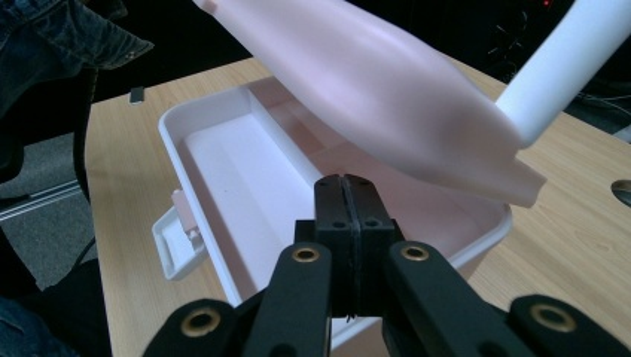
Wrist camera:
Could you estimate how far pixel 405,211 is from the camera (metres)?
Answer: 0.208 metres.
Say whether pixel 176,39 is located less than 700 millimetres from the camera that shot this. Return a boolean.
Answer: False
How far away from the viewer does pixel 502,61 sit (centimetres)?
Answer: 170.5 centimetres.
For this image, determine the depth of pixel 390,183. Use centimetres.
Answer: 22.5 centimetres.
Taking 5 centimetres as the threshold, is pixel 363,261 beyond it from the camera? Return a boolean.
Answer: True
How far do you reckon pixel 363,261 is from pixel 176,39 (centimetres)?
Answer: 105.4 centimetres.
